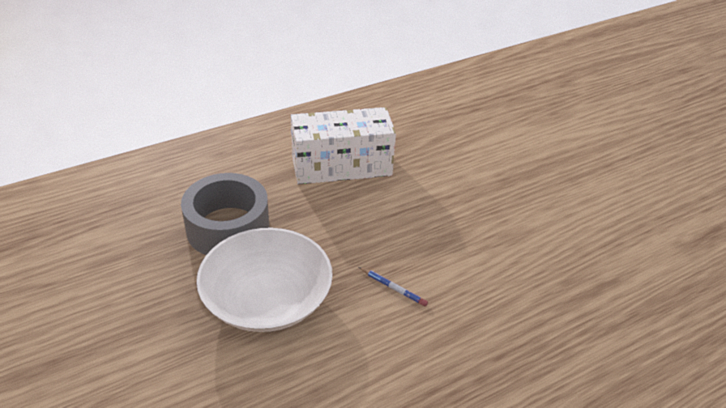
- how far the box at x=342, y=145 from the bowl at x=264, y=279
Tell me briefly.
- Close to 21.6 centimeters.
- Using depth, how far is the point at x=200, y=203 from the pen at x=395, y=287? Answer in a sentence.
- It comes to 27.0 centimeters.
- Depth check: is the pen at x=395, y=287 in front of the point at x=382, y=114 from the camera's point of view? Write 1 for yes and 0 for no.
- 1
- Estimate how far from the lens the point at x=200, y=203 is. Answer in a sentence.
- The point at x=200, y=203 sits about 87.2 centimeters away.
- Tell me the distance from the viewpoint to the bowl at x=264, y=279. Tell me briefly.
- Maybe 81.2 centimeters.
